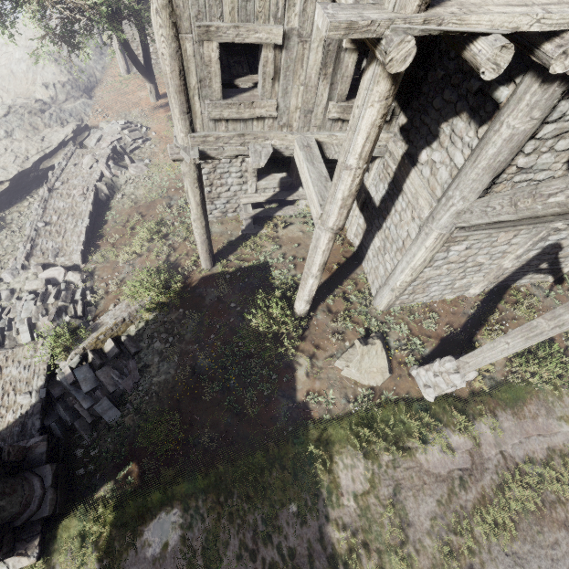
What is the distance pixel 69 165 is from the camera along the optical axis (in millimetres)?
12902

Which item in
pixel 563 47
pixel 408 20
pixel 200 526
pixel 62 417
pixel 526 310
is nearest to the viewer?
pixel 408 20

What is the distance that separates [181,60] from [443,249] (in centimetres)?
602

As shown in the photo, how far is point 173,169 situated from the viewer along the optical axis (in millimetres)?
12946

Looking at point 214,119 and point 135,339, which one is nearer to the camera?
point 214,119

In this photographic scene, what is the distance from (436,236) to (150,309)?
7.98m

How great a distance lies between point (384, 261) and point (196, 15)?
6116 mm

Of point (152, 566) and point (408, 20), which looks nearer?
point (408, 20)

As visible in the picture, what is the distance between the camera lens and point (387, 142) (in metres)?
6.75

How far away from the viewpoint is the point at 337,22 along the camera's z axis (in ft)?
8.67

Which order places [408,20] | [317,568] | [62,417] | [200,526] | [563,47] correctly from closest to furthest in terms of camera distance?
1. [408,20]
2. [563,47]
3. [317,568]
4. [200,526]
5. [62,417]

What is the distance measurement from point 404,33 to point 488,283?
6985 millimetres

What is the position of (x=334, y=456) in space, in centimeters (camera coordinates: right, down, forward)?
(108, 369, 623)

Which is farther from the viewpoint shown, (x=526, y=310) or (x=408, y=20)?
(x=526, y=310)

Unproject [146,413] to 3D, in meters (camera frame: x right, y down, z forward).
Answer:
(-3.39, 3.18, 7.18)

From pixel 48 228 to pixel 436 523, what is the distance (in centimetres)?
1431

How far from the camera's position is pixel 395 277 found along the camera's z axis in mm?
7058

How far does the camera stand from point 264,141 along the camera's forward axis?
20.6ft

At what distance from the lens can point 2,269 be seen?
10.4 metres

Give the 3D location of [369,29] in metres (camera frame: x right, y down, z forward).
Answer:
(0.79, -2.36, 2.73)

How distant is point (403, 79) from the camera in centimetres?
569

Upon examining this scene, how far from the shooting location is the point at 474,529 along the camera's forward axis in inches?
217

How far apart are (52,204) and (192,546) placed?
12.3m
